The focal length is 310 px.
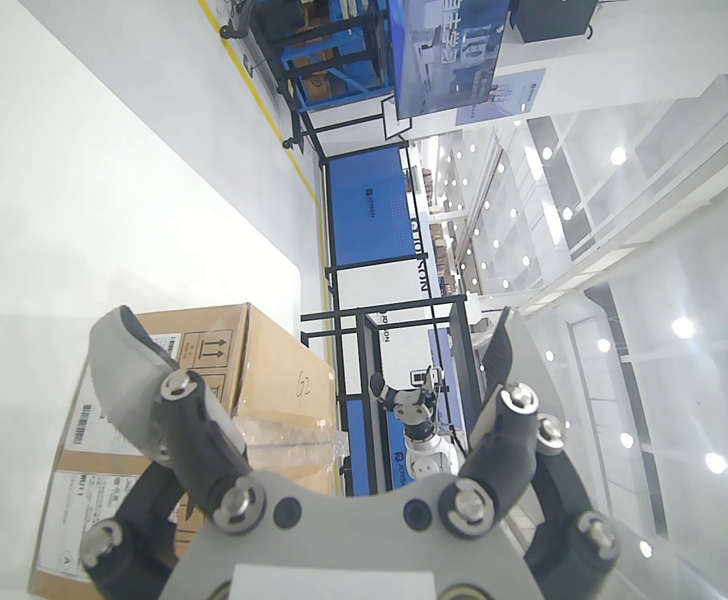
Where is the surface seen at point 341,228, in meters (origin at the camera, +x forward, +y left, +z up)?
(3.621, 0.262, 0.843)

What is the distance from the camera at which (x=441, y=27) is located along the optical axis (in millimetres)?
2051

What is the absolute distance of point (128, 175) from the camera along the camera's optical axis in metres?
0.332

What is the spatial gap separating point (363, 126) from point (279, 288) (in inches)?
133.13

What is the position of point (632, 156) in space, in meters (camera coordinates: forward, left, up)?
(3.749, -3.418, 1.820)

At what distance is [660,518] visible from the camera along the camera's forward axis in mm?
3694

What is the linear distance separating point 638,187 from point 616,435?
3479 mm

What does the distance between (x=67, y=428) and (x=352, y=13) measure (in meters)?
3.036

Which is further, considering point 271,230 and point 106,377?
point 271,230

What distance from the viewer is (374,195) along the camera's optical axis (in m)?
3.663

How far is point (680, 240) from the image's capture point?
356.9 cm

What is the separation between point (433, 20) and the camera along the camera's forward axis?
6.579ft

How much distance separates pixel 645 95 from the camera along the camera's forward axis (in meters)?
3.211

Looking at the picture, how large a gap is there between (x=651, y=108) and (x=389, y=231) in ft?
11.402

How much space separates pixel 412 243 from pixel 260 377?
129.63 inches

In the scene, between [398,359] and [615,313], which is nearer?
[398,359]

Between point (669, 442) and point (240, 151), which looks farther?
point (669, 442)

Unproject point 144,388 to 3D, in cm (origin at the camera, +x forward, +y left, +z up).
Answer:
(7.0, 5.3, -2.1)

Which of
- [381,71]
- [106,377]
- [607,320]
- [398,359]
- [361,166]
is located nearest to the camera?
[106,377]

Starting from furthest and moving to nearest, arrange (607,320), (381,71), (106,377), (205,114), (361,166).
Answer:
(607,320) → (361,166) → (381,71) → (205,114) → (106,377)

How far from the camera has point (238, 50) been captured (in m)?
2.012

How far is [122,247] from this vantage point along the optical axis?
1.039ft

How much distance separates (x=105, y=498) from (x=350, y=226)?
139.83 inches
